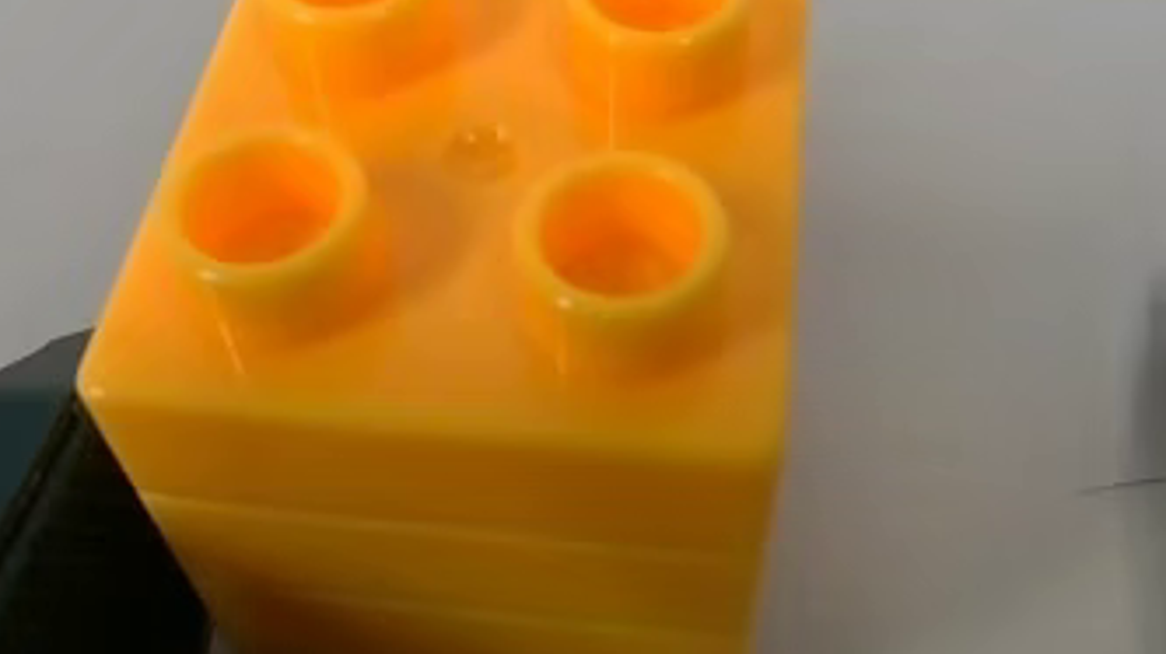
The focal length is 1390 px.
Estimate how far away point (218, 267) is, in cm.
6.1
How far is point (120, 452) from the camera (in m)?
0.07
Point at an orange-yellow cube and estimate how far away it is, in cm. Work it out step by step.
Location: (435, 375)
Opposite edges: (115, 279), (788, 346)
Size in the image = √((788 - 115)² + (346 - 279)²) = 676 px
Real size ≈ 3.3 cm
Depth = focal length · real size / size in the image = 1390 · 3.3 / 676 = 6.8 cm
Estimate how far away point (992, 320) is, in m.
0.11
